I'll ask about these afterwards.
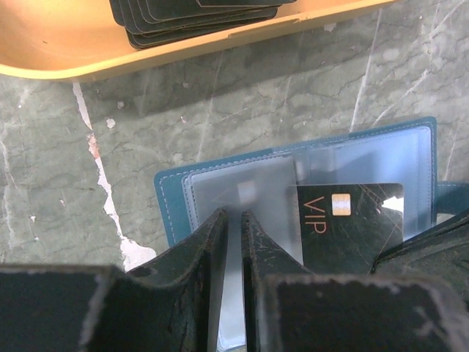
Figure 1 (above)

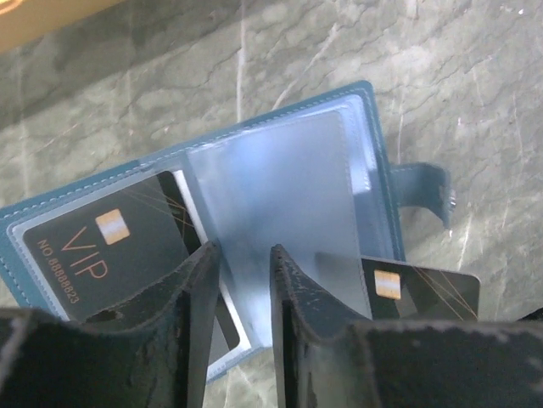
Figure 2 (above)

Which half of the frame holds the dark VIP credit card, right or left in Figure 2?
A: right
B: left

B: left

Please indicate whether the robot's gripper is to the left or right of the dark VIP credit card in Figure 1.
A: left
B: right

A: left

